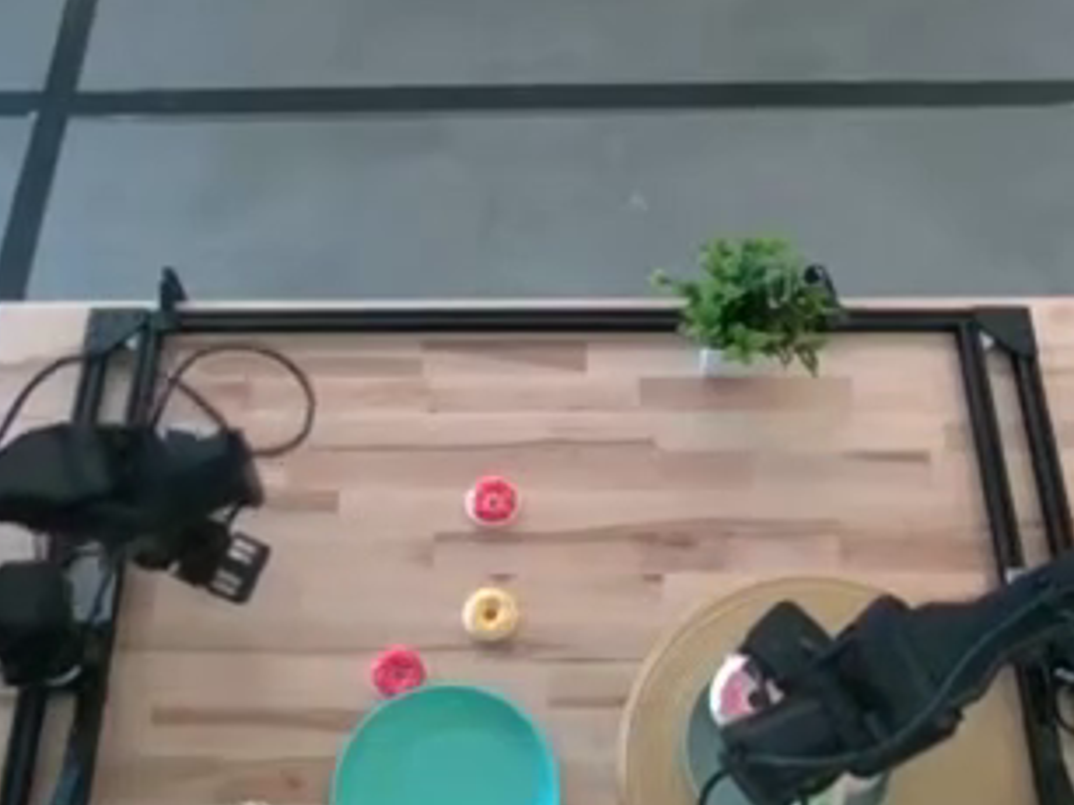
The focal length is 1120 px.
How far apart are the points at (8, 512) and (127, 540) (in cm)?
9.5
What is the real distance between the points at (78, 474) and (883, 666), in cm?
54.6
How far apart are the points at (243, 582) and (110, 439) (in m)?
0.186
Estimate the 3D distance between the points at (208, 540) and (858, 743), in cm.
56.4
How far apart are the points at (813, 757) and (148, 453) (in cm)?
52.3
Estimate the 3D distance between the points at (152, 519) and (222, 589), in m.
0.137
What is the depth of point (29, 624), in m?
0.890
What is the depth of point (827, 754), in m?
0.714
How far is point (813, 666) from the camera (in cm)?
71.7
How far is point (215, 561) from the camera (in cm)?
93.9
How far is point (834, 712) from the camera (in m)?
0.706
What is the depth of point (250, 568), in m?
0.938
